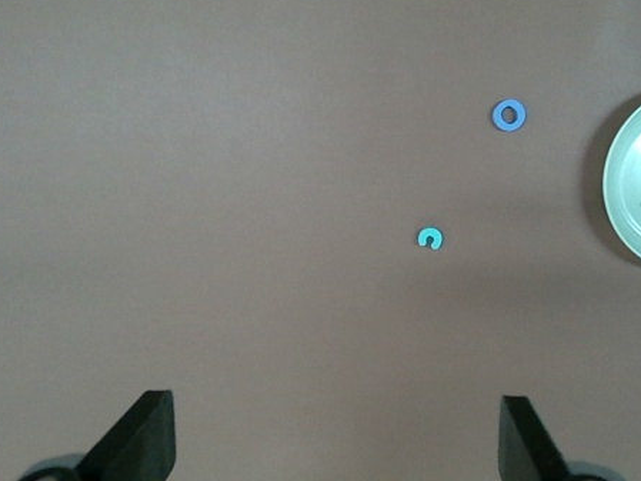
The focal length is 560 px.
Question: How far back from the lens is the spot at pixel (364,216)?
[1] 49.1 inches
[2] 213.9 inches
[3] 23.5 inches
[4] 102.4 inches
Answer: 3

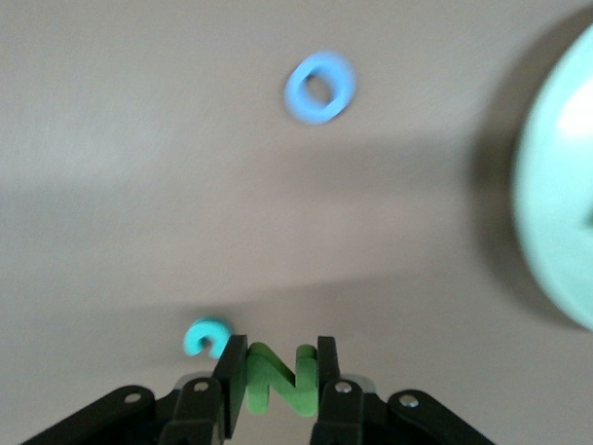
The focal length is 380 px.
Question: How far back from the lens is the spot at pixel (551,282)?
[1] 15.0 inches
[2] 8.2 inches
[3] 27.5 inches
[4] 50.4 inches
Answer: 2

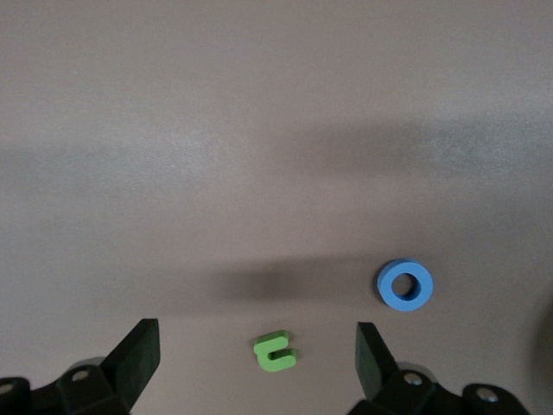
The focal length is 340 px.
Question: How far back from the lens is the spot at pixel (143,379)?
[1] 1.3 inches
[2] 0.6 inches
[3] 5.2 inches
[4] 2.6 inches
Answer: 3

